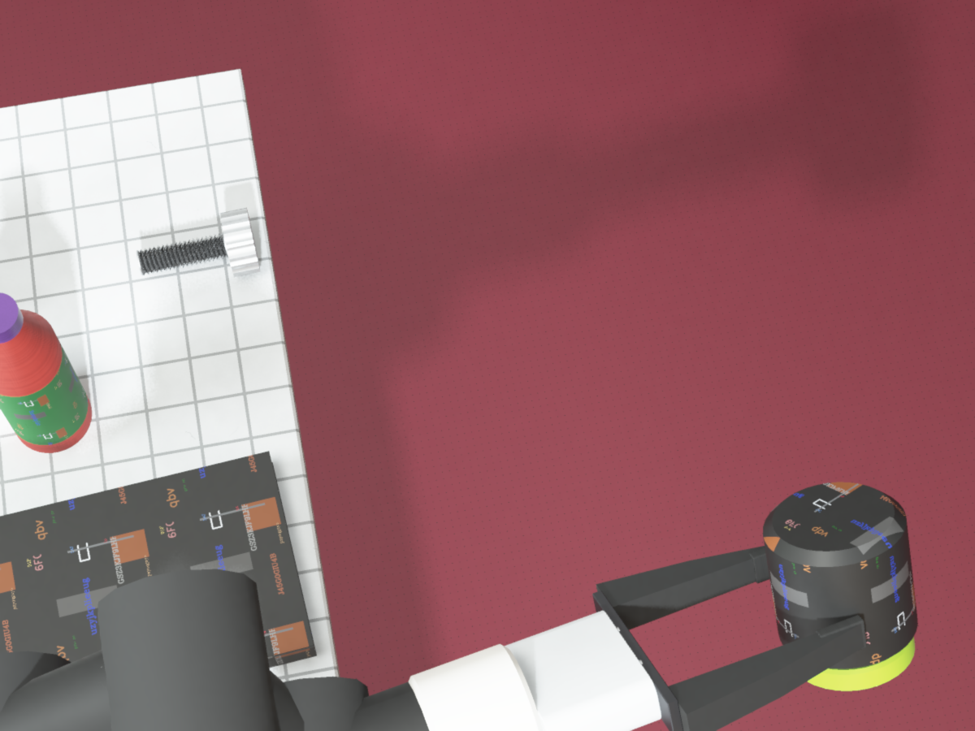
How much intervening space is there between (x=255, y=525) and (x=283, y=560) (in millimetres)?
32

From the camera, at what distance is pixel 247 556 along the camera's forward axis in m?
1.240

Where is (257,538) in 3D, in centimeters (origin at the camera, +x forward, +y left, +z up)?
(124.6, 15.6, -11.8)

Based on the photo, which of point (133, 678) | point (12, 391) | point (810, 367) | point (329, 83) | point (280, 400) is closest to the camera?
point (133, 678)

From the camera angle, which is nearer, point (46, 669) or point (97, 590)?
point (46, 669)

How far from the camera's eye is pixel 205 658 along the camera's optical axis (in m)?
0.915

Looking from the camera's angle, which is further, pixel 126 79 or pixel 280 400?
pixel 126 79

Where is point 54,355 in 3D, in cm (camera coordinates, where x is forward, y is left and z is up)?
(120.1, 28.4, 0.7)

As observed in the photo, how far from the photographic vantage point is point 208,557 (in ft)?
4.069

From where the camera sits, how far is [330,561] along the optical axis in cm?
204.6

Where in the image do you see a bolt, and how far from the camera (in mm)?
[227, 245], 1315 mm

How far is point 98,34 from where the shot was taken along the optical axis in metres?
2.345

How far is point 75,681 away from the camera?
0.953 m

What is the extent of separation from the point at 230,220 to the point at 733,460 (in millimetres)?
925

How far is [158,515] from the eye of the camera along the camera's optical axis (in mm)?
1253

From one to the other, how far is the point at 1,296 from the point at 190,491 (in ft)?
0.634

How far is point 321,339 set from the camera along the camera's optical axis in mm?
2162

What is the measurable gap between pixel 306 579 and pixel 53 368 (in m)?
0.223
